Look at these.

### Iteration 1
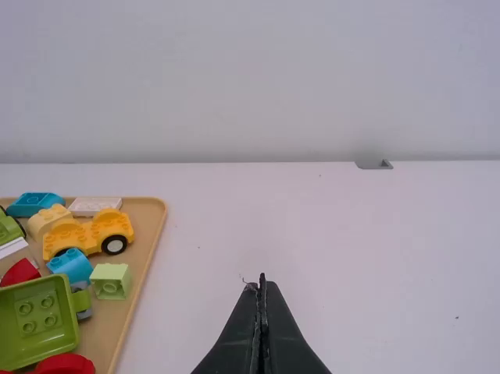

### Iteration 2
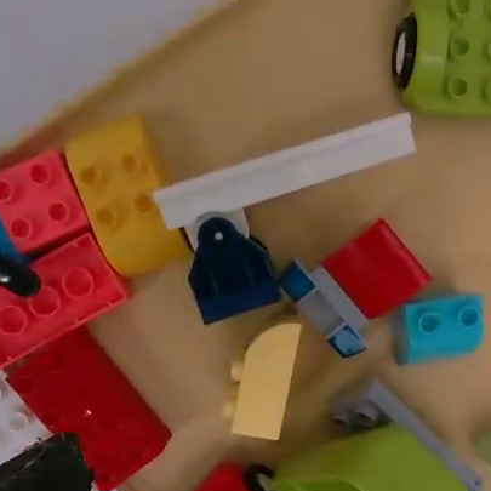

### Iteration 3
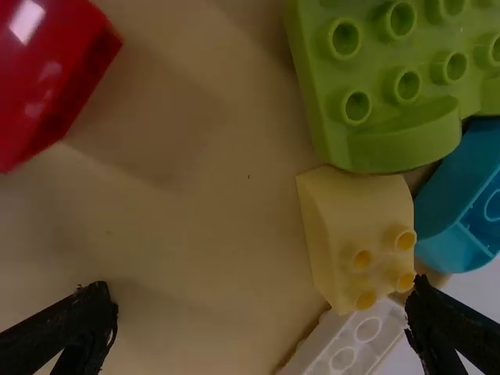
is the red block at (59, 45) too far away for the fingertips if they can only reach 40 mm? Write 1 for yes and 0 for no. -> 1
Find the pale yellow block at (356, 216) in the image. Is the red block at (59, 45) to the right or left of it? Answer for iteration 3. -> Left
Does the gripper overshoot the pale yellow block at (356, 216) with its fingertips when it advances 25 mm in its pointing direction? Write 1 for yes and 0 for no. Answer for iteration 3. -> 1
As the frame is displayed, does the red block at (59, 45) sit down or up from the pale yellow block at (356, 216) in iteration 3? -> Up
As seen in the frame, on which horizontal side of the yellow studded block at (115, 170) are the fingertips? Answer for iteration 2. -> Right
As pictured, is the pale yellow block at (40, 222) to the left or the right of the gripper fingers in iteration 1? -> Left
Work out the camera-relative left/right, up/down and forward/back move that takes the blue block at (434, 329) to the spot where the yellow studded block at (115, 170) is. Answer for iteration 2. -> 128 mm left, 64 mm up, 7 mm back
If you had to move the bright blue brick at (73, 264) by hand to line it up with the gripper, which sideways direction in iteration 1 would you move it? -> Right
